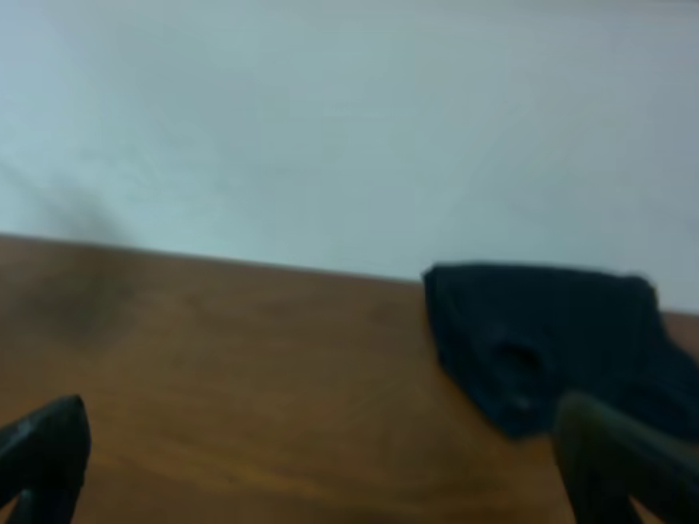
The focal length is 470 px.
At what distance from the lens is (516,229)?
613 millimetres

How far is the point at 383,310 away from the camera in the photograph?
60.7 cm

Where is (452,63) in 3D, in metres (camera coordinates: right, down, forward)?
(0.113, -0.220, 0.529)

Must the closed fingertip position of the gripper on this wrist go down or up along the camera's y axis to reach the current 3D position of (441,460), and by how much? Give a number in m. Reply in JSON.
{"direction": "down", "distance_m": 0.140}

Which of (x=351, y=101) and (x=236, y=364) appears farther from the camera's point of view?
(x=351, y=101)

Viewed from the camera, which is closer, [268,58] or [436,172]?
[268,58]

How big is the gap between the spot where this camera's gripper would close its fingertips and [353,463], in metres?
0.347

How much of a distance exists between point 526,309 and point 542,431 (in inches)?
5.61

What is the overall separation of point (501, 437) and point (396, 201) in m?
0.303

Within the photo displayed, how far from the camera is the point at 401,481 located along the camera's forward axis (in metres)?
0.400

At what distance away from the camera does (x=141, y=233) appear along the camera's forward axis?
68.1cm

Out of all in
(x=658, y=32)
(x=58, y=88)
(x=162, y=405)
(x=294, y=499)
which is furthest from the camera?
(x=58, y=88)

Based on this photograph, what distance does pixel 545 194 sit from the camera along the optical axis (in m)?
0.588

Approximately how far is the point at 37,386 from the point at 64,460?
465mm

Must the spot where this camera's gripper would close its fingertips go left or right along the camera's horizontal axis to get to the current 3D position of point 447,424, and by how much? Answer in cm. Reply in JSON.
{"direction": "right", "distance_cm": 9.9}

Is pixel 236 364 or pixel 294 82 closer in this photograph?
pixel 236 364

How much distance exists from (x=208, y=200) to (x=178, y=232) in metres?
0.075

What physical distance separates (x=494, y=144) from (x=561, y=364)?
0.842 feet

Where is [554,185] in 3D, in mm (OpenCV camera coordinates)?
(244, -92, 581)

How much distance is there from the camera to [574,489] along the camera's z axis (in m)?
0.092

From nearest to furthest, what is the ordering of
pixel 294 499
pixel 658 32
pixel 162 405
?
1. pixel 294 499
2. pixel 162 405
3. pixel 658 32

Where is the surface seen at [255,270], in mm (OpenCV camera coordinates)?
(-136, 11, 675)

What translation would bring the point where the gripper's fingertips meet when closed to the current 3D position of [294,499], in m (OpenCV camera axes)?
(-0.038, 0.157, 0.283)

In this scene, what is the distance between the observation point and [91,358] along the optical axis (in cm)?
49.6

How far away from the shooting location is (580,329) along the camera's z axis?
20.98 inches

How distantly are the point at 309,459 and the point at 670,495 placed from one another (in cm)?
37.8

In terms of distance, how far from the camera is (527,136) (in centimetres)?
55.7
